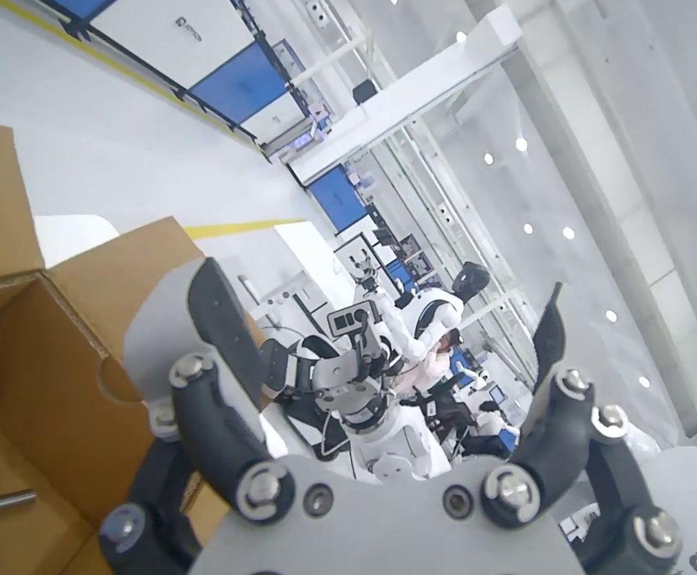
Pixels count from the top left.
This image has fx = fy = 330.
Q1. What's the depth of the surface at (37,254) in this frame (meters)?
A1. 0.3

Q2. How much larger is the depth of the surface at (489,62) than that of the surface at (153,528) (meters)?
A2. 4.1

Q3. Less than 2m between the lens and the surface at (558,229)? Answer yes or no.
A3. no

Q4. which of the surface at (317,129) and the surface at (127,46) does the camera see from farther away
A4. surface at (317,129)

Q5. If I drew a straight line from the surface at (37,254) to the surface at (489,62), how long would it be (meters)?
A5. 5.5

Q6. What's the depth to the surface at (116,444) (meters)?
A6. 0.3

